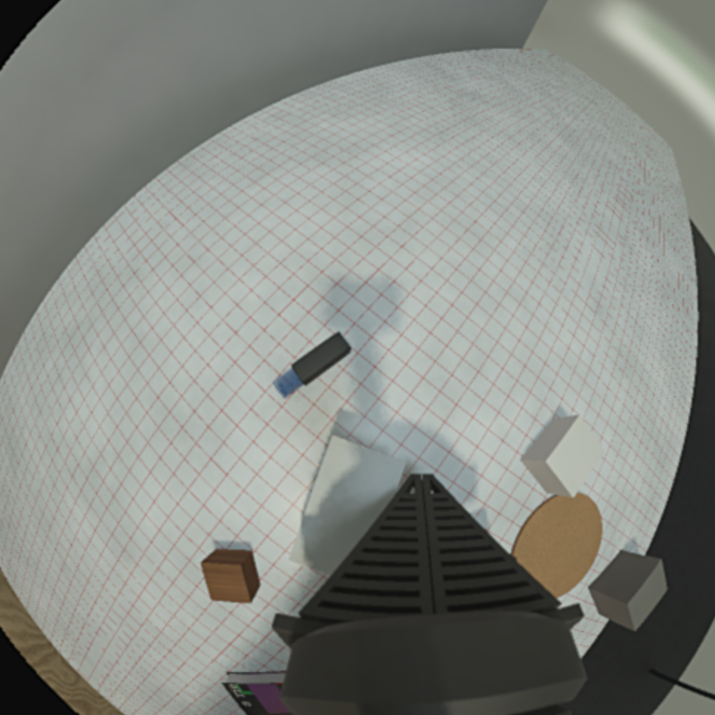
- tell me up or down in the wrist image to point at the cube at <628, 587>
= down
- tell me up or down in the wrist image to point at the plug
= up
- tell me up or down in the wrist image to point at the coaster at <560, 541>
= down
